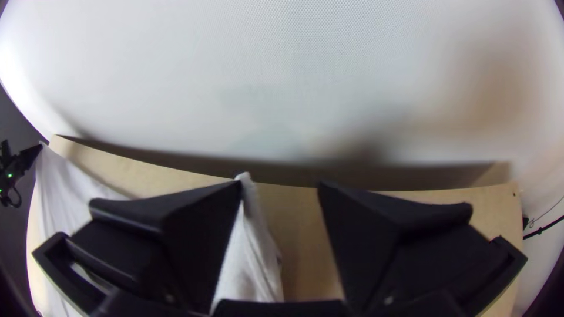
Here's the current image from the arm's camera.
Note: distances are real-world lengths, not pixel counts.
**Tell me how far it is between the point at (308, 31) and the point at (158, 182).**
234 mm

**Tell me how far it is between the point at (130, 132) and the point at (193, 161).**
109 mm

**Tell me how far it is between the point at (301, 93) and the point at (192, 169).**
228 mm

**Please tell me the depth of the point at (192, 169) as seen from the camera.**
293 mm

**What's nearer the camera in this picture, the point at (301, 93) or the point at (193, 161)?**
the point at (301, 93)

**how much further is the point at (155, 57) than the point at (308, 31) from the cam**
27 mm

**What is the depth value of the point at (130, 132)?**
237 mm

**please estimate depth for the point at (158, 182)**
215 mm

